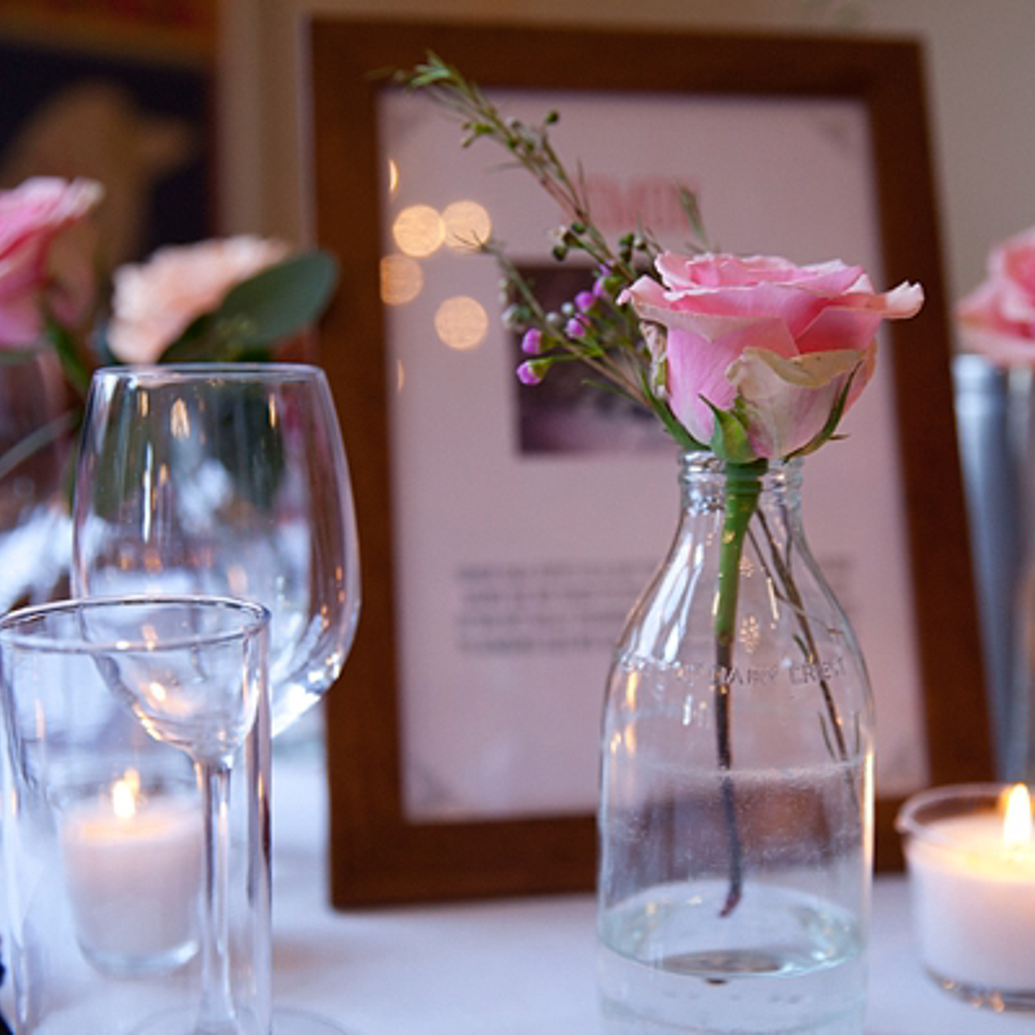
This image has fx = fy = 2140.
Identify the one closer to the camera: the wine glass bowl at pixel x=226, y=505 or the photograph in frame.

The wine glass bowl

please estimate depth for the spot at x=741, y=218

30.4 inches

distance from the glass tealight holder at pixel x=1010, y=891 to the spot at x=34, y=562?

15.7 inches

From where this photo was taken, how far away is the glass tealight holder at pixel x=1010, y=891?

25.2 inches

Where along the depth axis is the spot at x=417, y=254, counting from the camera?

29.3 inches

So how far is the wine glass bowl at pixel x=226, y=505 from the photograph in frame at pixel x=583, y=464?

6.2 inches

Determine whether the spot at x=904, y=203 is positioned at a distance of less than 70 inches from the camera. (Y/N)

Y

What is the distance between the camera and the spot at x=34, y=562?

32.4 inches

